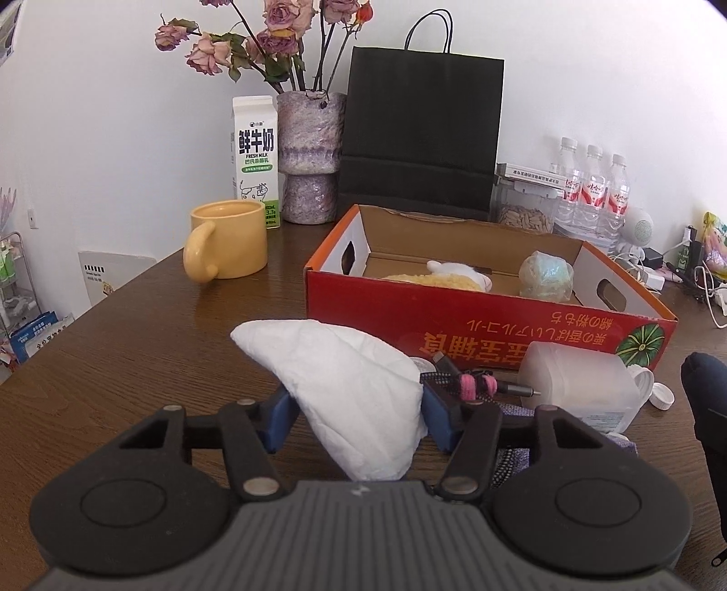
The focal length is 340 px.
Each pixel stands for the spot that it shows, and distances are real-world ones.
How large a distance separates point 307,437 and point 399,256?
30.9 cm

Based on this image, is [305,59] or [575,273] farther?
[305,59]

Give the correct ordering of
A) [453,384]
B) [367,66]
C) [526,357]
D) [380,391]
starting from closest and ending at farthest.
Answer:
[380,391] < [453,384] < [526,357] < [367,66]

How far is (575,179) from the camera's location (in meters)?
0.523

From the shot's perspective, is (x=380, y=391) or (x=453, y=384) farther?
(x=453, y=384)

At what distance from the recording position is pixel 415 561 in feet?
0.133

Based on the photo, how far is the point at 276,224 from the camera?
570mm

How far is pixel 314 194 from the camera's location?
0.576m

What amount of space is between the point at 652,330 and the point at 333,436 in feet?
0.905

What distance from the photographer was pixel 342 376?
13.1 centimetres

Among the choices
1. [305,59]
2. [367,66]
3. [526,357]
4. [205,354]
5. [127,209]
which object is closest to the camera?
[526,357]

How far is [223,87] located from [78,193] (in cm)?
65.3

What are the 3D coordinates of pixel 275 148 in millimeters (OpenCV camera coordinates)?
(-142, -256, 508)

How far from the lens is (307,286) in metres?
0.239

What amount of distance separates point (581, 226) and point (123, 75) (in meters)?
1.168

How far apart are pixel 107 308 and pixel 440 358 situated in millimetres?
353

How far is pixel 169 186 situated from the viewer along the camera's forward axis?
719 millimetres

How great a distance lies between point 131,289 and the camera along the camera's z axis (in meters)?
0.346

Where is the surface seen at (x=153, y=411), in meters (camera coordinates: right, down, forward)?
(-0.144, 0.075, 0.195)

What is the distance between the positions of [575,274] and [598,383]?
27.9 centimetres

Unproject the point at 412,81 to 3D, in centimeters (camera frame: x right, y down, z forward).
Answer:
(8.3, -35.8, 45.9)

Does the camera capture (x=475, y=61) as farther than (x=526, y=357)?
Yes

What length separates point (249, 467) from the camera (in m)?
0.066
